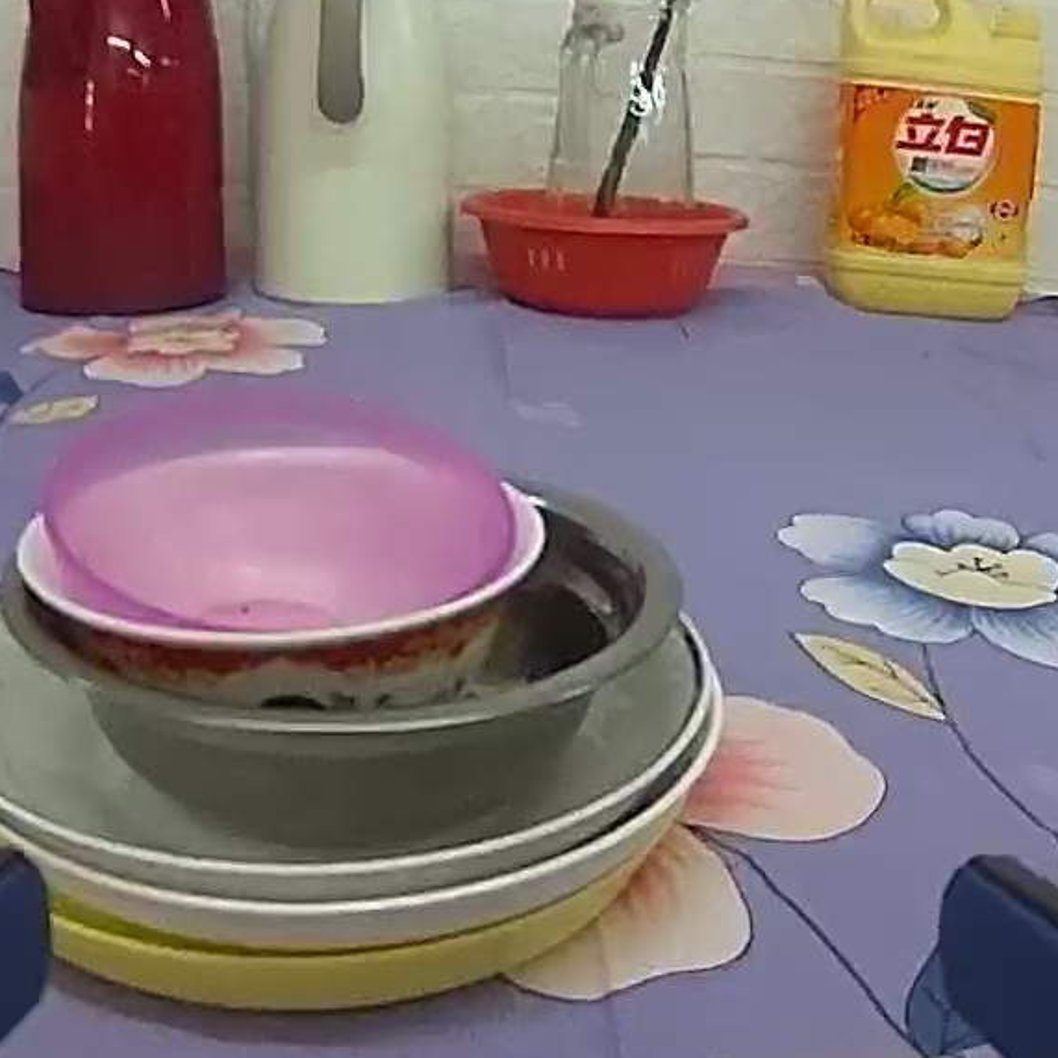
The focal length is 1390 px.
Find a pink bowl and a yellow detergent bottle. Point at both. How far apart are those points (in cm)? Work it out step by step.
Pink bowl: at (215, 514), depth ≈ 32.4 cm
Yellow detergent bottle: at (936, 71), depth ≈ 86.9 cm
Offset in the image plane ≈ 46.8 cm
Depth offset = 86.9 − 32.4 = 54.5 cm
Total distance = √(offset in the image plane² + depth offset²) = √(46.8² + 54.5²) = 71.8 cm
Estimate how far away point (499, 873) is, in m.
0.238
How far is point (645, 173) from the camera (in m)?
0.866
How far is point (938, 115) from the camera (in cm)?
87.7
